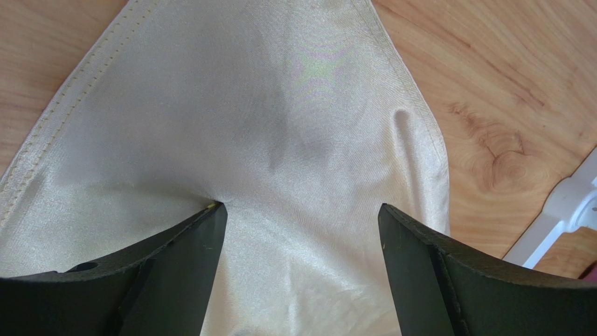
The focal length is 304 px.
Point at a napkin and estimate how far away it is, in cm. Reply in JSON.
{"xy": [280, 105], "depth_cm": 14.5}
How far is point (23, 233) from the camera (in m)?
0.12
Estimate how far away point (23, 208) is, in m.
0.11
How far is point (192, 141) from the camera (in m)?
0.13
